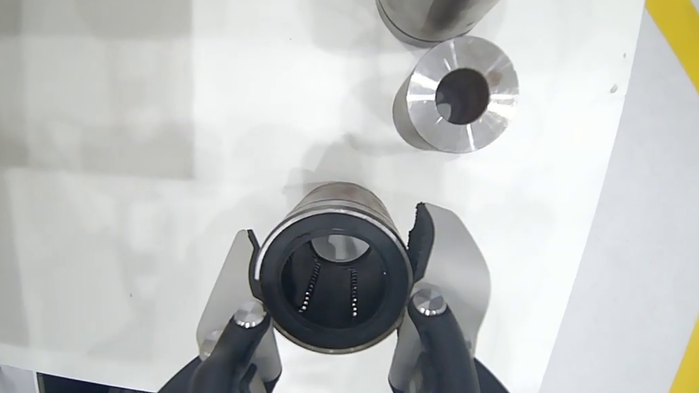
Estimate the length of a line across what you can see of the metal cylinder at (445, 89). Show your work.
Real size ≈ 3.7 cm
Endpoints: (414, 68), (503, 129)
Apparent size = √((503 - 414)² + (129 - 68)²) = 108 px
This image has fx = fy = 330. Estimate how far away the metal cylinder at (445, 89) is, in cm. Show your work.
Distance = focal length × real size / apparent size = 330 × 3.7 / 108 = 11.3 cm
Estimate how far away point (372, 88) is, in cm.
15.4
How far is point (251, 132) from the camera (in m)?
0.164
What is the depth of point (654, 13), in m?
0.603
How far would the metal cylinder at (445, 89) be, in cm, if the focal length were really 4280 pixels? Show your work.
Distance = focal length × real size / apparent size = 4280 × 3.7 / 108 = 146.6 cm
